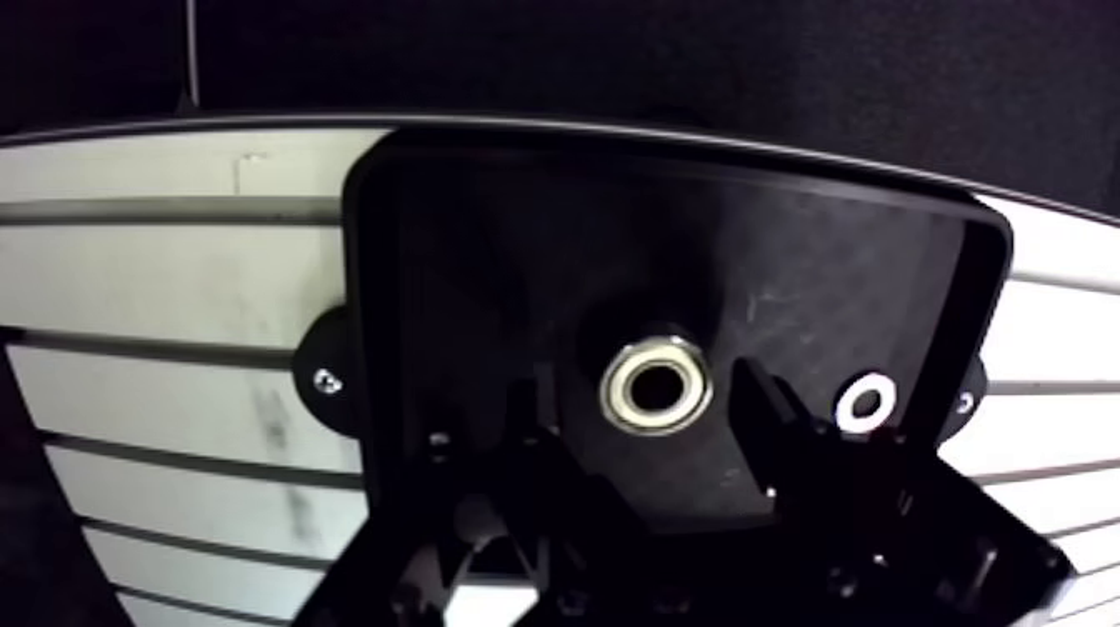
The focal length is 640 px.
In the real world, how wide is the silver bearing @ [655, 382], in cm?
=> 3.2 cm
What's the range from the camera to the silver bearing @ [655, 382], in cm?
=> 18.5 cm
